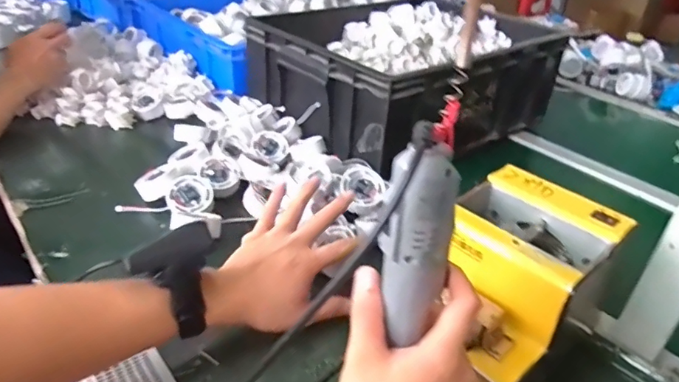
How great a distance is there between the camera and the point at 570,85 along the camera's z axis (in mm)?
1188

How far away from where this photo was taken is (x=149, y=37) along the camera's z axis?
3.495ft

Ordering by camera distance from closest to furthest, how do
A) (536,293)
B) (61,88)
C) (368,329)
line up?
1. (368,329)
2. (536,293)
3. (61,88)

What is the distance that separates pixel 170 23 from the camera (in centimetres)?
107.2

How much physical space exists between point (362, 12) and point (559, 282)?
2.452 ft

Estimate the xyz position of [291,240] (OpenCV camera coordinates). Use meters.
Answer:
(-0.046, 0.047, 0.480)

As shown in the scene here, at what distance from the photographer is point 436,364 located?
302 millimetres

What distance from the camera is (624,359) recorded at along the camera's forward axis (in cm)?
47.7

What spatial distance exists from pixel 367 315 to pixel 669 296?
0.961 ft

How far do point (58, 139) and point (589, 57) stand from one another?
3.727 ft

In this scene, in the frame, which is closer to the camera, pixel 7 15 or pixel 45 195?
pixel 45 195

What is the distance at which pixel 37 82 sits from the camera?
882 mm

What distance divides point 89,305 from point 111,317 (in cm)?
1.8

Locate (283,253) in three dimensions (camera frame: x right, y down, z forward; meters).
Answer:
(-0.052, 0.058, 0.472)

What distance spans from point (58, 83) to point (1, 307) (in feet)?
2.253

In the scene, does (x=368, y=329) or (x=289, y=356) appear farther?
(x=289, y=356)

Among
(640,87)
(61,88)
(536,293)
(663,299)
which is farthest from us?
(640,87)

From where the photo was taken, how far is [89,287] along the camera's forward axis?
385mm

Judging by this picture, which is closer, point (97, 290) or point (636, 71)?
point (97, 290)

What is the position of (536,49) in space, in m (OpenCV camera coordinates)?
(0.320, -0.229, 0.820)

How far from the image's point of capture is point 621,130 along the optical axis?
1125mm

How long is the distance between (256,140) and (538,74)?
0.484 m

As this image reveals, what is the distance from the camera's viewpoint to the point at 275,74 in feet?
2.628
